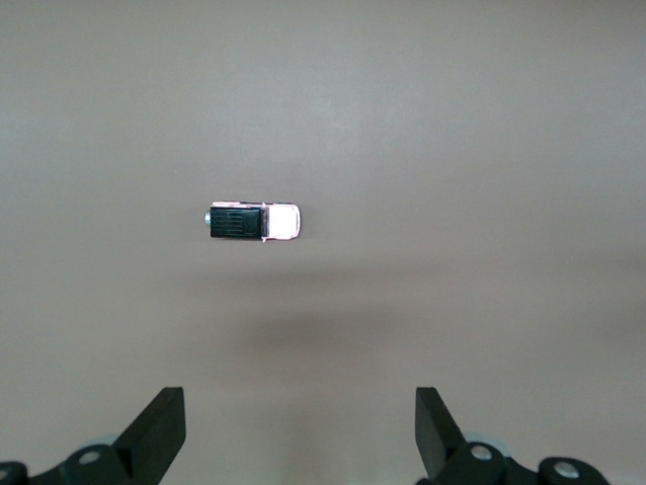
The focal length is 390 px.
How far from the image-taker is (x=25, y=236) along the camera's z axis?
1.933 feet

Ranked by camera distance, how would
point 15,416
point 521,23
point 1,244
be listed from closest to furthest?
point 521,23 → point 1,244 → point 15,416

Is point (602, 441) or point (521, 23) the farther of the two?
point (602, 441)

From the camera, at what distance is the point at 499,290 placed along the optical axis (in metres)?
0.608

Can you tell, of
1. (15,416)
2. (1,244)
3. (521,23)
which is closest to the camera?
(521,23)

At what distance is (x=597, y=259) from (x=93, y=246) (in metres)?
0.775

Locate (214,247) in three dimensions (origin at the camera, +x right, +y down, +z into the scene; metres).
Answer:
(-0.164, 0.008, 0.594)

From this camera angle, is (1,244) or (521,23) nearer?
(521,23)

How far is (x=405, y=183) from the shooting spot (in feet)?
1.907

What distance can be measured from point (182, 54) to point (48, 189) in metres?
0.282

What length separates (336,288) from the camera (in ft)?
1.987

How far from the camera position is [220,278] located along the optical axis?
60.2cm

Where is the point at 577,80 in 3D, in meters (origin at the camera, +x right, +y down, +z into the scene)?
(0.367, -0.234, 0.560)

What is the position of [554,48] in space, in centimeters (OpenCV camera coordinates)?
(32.9, -27.7, 55.3)

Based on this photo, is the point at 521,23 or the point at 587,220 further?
the point at 587,220

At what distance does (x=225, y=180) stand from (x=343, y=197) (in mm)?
176

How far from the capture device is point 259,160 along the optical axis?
575 millimetres

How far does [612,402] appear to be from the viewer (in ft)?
2.099

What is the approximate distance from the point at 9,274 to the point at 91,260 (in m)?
0.129

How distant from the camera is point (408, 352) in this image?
0.623m

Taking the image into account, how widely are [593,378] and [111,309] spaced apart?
30.82 inches

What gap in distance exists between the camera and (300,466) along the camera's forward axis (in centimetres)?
65.4

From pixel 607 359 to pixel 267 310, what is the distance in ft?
1.823
